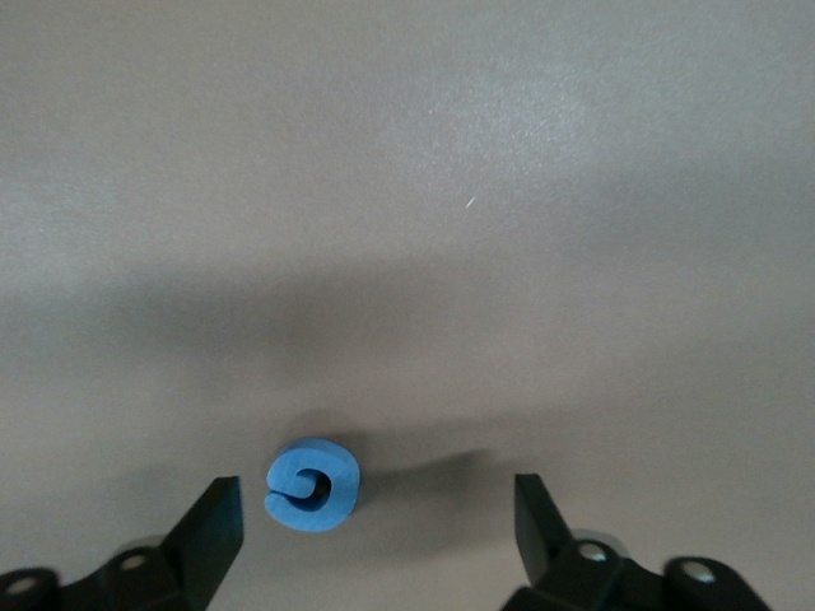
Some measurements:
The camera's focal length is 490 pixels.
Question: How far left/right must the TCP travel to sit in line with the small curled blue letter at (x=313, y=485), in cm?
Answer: 2.2cm to the left

